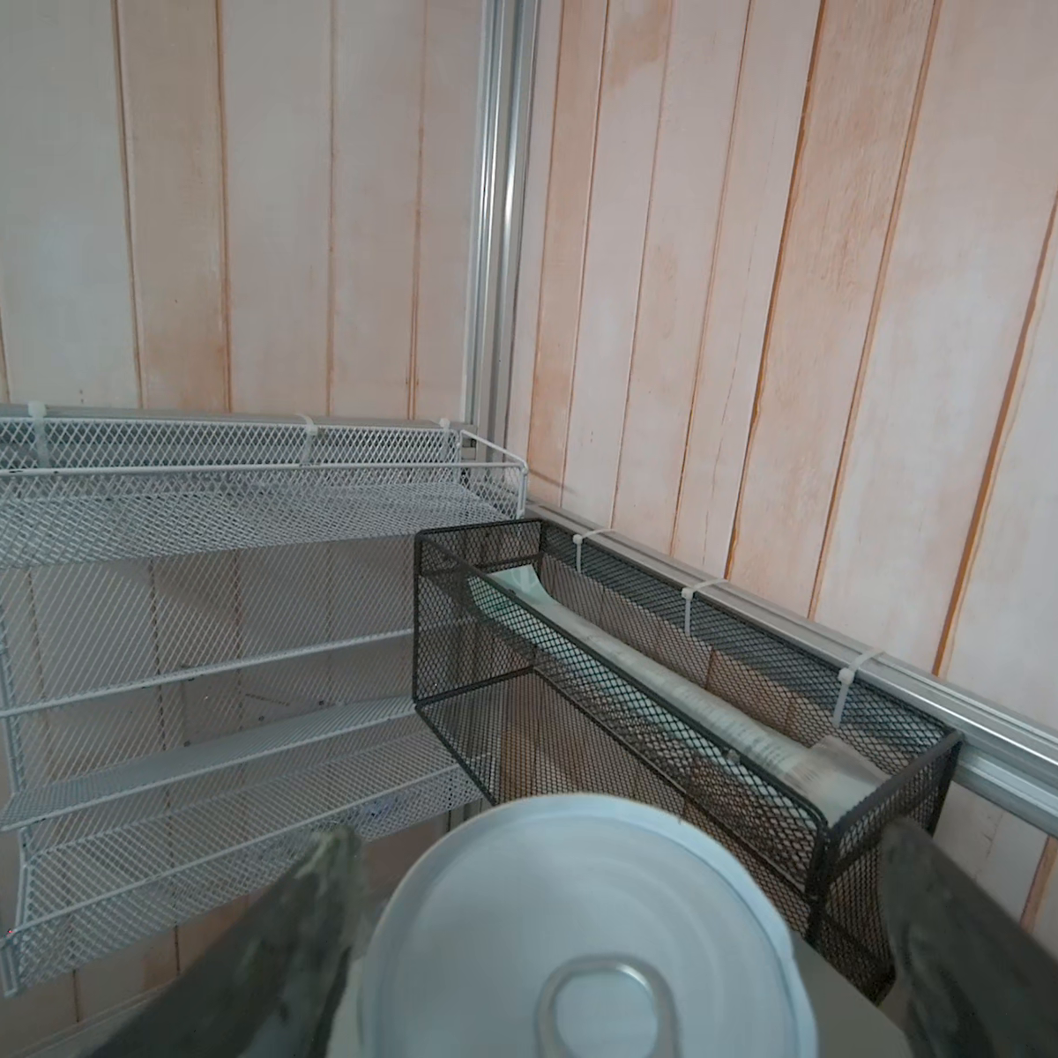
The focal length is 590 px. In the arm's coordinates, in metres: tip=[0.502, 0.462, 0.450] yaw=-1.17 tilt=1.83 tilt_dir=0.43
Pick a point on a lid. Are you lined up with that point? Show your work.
Lid: at (571, 925)
Spot straight below the gripper: (592, 981)
Error right in the image ≈ -0.005 m
Error up in the image ≈ 0.010 m
Image right, in the arm's axes = (cos(yaw), sin(yaw)) = (cos(-1.17), sin(-1.17)) = (0.390, -0.921)
Image up, in the arm's axes = (-sin(yaw), cos(yaw)) = (0.921, 0.390)
Move = error right * image right + error up * image up = -0.005 * (0.390, -0.921) + 0.010 * (0.921, 0.390) = (0.007, 0.009) m
Target = tip + move = (0.502, 0.462) + (0.007, 0.009) = (0.509, 0.471) m
Distance to move = sqrt(0.007^2 + 0.009^2) = 0.011 m
Lined up (within 0.02 m)? 0.011 < 0.02, so yes
